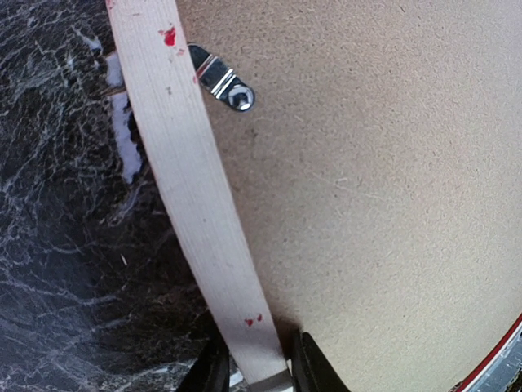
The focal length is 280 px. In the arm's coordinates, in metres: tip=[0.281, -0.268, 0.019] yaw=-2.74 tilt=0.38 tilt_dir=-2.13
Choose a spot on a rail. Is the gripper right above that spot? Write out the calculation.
Rail: at (188, 196)
Going straight down, the gripper lands at: (260, 345)
Error right in the image: about -0.021 m
Error up in the image: about 0.059 m
Image right, in the arm's axes = (cos(yaw), sin(yaw)) = (cos(-2.74), sin(-2.74)) = (-0.920, -0.391)
Image up, in the arm's axes = (-sin(yaw), cos(yaw)) = (0.391, -0.920)
Move = error right * image right + error up * image up = -0.021 * (-0.920, -0.391) + 0.059 * (0.391, -0.920) = (0.042, -0.046) m
New position = tip + move = (0.281, -0.268) + (0.042, -0.046) = (0.323, -0.314) m
Length of the move = sqrt(0.042^2 + (-0.046)^2) = 0.062 m
Lined up (within 0.02 m)? 0.062 >= 0.02, so no
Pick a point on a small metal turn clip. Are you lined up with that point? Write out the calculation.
Small metal turn clip: at (222, 80)
Going straight down, the gripper lands at: (260, 345)
Error right in the image: about -0.011 m
Error up in the image: about 0.087 m
Image right, in the arm's axes = (cos(yaw), sin(yaw)) = (cos(-2.74), sin(-2.74)) = (-0.920, -0.391)
Image up, in the arm's axes = (-sin(yaw), cos(yaw)) = (0.391, -0.920)
Move = error right * image right + error up * image up = -0.011 * (-0.920, -0.391) + 0.087 * (0.391, -0.920) = (0.044, -0.076) m
New position = tip + move = (0.281, -0.268) + (0.044, -0.076) = (0.325, -0.344) m
Length of the move = sqrt(0.044^2 + (-0.076)^2) = 0.088 m
Lined up (within 0.02 m)? 0.088 >= 0.02, so no
